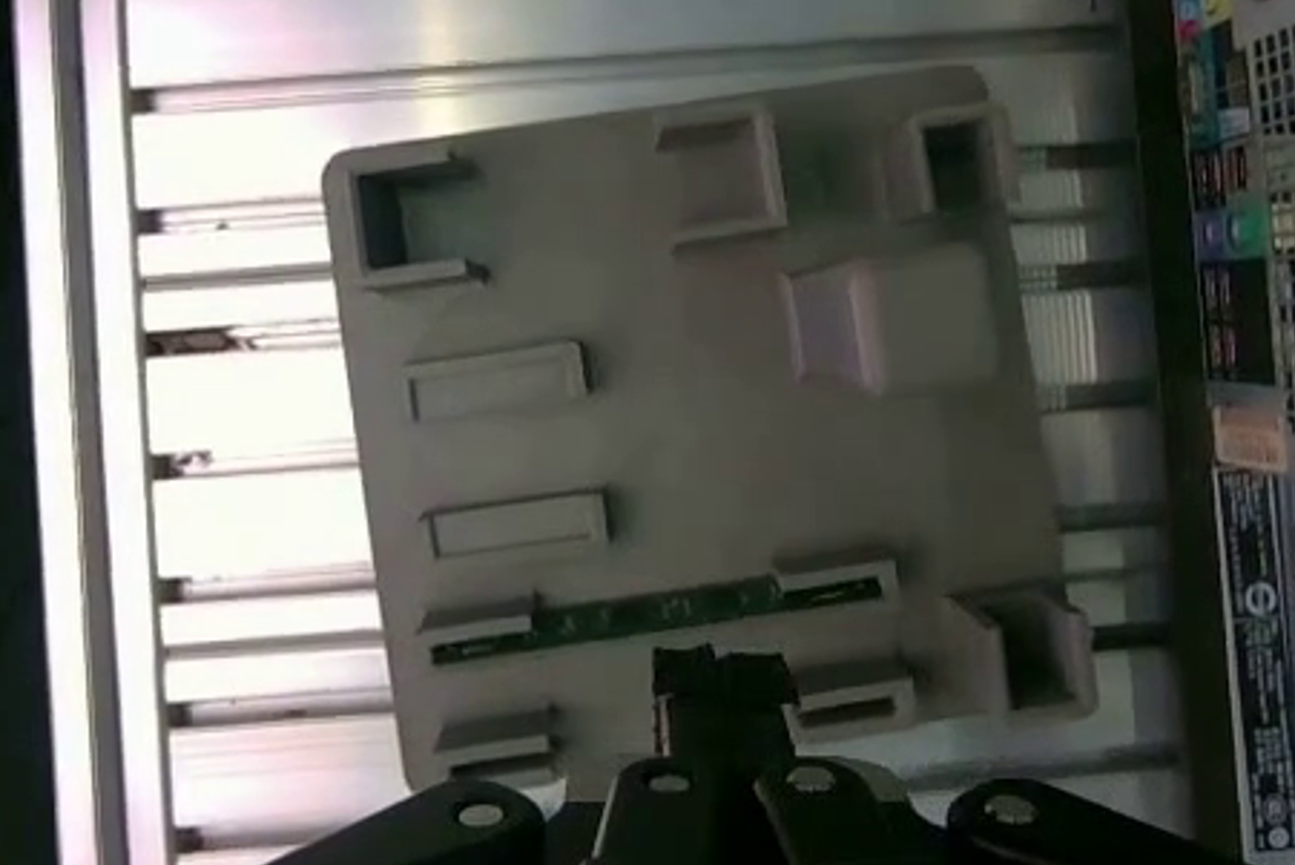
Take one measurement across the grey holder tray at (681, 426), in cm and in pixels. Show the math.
True size ≈ 21.7 cm
Edges: (361, 490), (1034, 390)
Apparent size = √((1034 − 361)² + (490 − 390)²) = 680 px
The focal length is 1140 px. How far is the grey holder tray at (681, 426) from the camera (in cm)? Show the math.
Distance from the camera = focal length × true size / apparent size = 1140 × 21.7 / 680 = 36.4 cm
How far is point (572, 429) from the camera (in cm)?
35.9
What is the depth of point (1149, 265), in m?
0.359
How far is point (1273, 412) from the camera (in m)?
0.320
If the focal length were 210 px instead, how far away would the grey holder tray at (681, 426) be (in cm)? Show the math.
Distance from the camera = focal length × true size / apparent size = 210 × 21.7 / 680 = 6.7 cm
